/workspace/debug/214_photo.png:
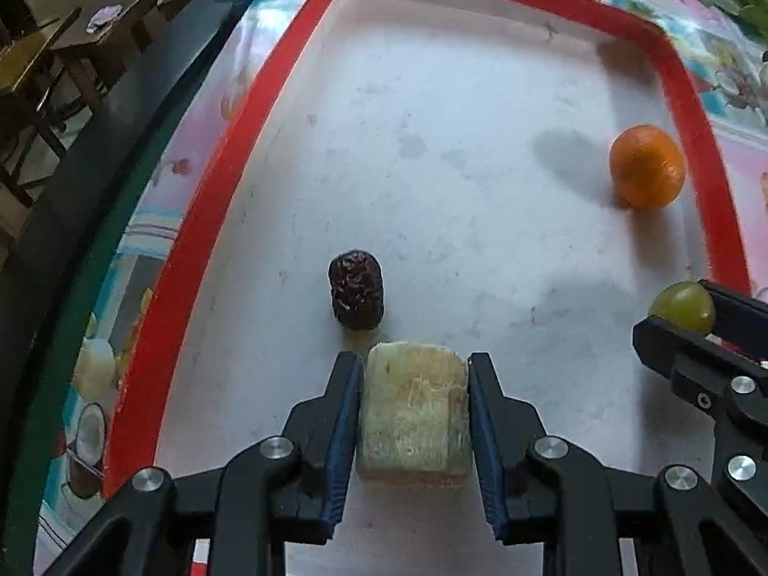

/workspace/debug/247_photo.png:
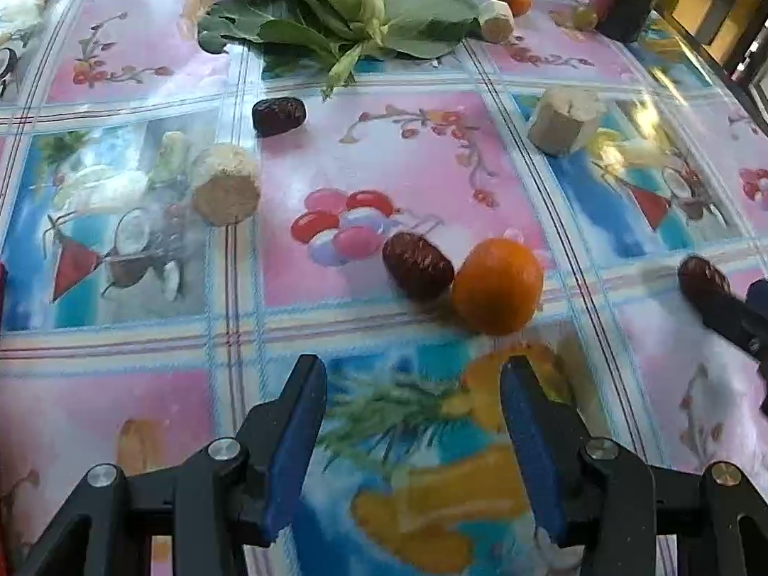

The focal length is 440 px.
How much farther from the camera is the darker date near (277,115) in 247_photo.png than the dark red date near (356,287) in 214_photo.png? 6.0cm
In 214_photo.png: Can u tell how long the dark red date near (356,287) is 2.5cm
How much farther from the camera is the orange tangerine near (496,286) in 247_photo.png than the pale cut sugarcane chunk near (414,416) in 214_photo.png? 5.2cm
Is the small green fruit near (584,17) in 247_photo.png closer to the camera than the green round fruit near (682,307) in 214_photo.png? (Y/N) N
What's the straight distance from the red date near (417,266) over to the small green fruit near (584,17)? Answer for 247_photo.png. 28.0cm
